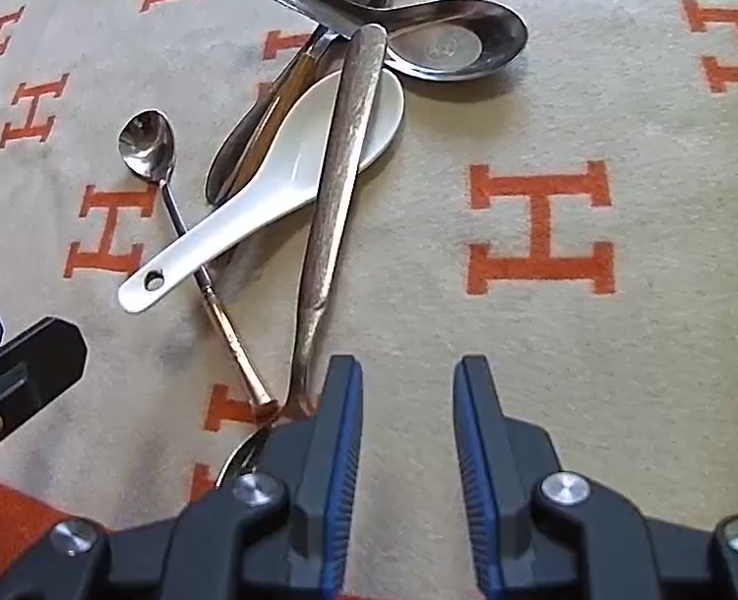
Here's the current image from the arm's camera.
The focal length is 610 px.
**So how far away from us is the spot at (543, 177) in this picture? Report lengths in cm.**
Around 18.8 cm.

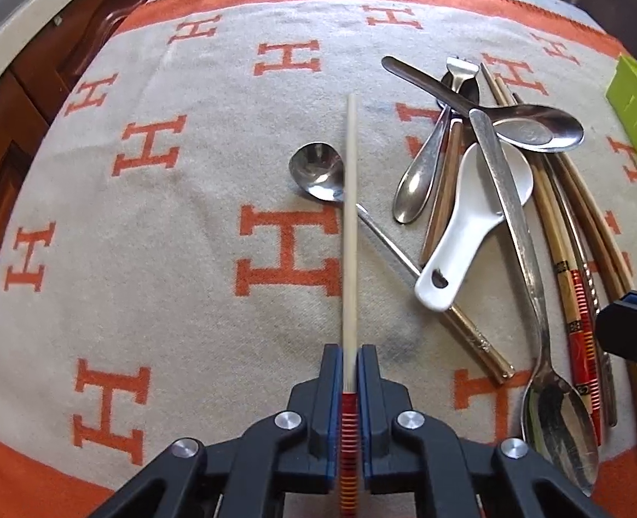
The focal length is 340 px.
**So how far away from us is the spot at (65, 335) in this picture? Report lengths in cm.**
Around 13.6 cm.

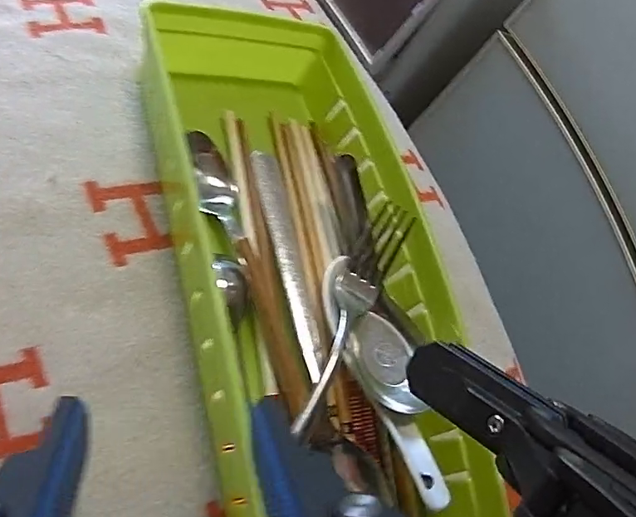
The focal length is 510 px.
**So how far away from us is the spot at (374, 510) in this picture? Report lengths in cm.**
Around 8.1 cm.

